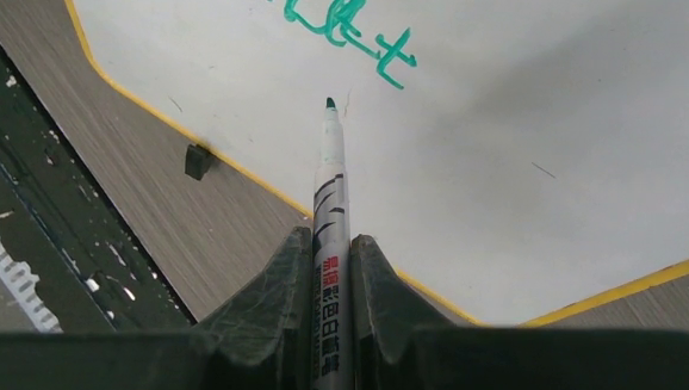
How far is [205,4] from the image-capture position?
23.7 centimetres

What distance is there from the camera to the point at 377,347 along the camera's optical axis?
69 mm

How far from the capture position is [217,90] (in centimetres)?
29.2

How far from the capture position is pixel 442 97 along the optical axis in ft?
0.69

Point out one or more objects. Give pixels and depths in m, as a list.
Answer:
- words (327,13): 0.204 m
- green marker (331,174): 0.151 m

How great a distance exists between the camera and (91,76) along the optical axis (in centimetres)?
40.2

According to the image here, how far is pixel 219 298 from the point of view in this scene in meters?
0.42

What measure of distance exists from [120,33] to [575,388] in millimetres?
317

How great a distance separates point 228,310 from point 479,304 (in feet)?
0.90

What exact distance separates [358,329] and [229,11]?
0.597 ft

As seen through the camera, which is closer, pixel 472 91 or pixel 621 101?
pixel 621 101

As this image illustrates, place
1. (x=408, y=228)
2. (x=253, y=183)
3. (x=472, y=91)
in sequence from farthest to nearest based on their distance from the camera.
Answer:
1. (x=253, y=183)
2. (x=408, y=228)
3. (x=472, y=91)

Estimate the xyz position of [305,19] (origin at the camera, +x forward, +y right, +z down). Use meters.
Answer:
(0.213, -0.016, -0.073)

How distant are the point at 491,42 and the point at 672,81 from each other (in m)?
0.06

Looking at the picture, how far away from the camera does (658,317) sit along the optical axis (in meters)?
0.36

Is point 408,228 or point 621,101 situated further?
point 408,228

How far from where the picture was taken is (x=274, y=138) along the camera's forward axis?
0.30 metres

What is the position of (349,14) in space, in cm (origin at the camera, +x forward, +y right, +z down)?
(19.9, 0.2, -7.0)
